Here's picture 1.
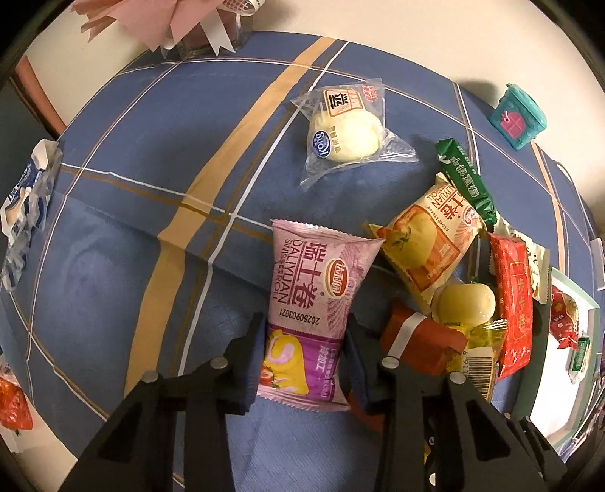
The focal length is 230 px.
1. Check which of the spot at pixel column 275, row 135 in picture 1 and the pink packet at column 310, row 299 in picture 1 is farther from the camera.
spot at pixel column 275, row 135 in picture 1
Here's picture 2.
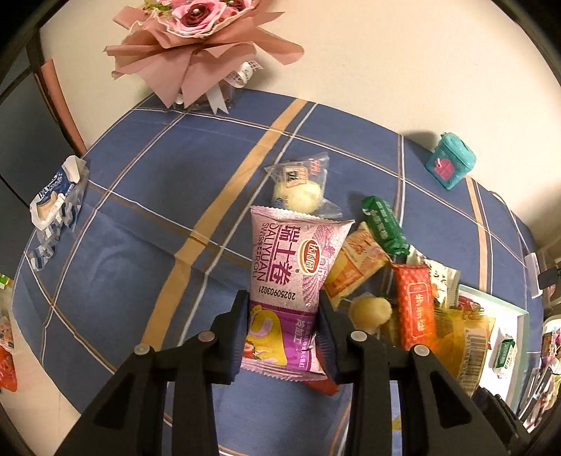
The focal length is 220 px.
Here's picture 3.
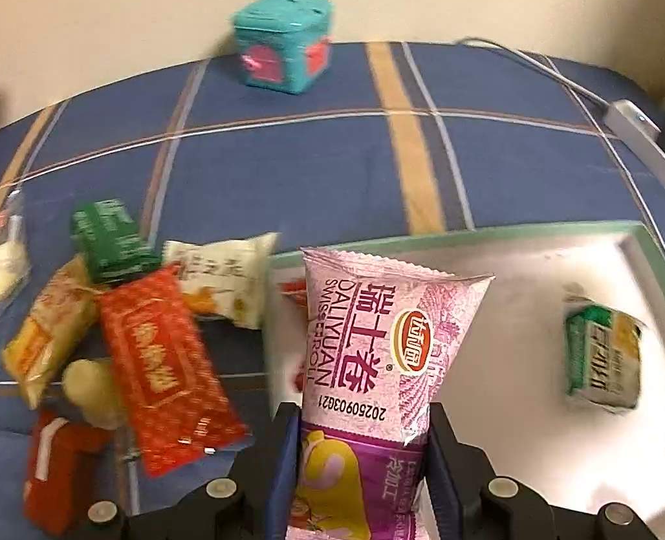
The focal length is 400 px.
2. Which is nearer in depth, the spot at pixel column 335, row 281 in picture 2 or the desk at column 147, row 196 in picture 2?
spot at pixel column 335, row 281 in picture 2
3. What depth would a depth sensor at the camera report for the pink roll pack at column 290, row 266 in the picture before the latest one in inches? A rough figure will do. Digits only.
4
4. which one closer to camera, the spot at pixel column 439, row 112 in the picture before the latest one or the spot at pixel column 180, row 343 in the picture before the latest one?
spot at pixel column 180, row 343 in the picture before the latest one
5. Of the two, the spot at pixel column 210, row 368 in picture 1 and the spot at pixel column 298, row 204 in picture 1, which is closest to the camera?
spot at pixel column 210, row 368 in picture 1
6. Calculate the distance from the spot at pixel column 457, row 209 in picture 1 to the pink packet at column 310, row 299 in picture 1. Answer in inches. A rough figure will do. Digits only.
5
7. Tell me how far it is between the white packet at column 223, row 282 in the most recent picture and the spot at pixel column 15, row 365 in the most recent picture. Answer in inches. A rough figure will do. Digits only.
6
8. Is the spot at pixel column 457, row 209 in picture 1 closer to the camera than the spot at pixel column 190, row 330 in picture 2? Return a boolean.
True
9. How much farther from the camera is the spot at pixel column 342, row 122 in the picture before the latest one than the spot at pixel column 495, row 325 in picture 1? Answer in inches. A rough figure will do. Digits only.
10
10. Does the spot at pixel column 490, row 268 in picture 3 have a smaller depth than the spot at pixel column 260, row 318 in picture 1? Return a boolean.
False
